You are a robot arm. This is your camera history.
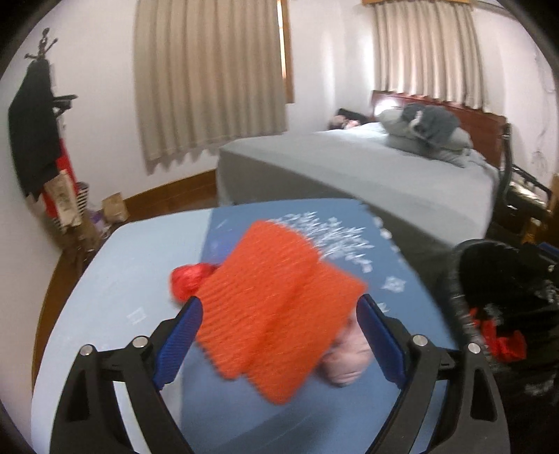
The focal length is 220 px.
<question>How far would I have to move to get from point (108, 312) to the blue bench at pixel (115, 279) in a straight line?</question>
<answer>7.2 centimetres</answer>
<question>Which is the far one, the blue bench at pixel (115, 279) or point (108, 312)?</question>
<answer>The blue bench at pixel (115, 279)</answer>
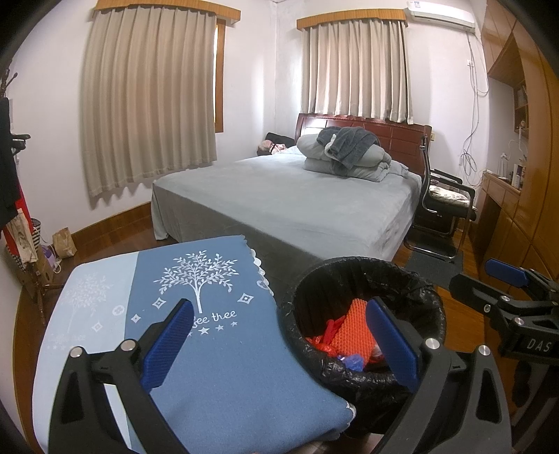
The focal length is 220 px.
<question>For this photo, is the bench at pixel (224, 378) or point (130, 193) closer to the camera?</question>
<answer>The bench at pixel (224, 378)</answer>
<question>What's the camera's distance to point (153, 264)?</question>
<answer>49.7 centimetres</answer>
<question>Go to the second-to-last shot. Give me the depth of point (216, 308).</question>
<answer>19.2 centimetres</answer>
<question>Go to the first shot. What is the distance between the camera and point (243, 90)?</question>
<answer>171.8 centimetres</answer>
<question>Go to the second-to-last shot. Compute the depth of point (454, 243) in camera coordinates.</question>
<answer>41.2 centimetres</answer>
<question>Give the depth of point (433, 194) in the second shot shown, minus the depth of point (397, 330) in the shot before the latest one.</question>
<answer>120.7 centimetres</answer>
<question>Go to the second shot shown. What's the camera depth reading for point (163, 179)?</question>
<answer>150.4 centimetres</answer>
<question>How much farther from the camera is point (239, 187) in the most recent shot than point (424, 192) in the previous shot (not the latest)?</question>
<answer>64.6 centimetres</answer>
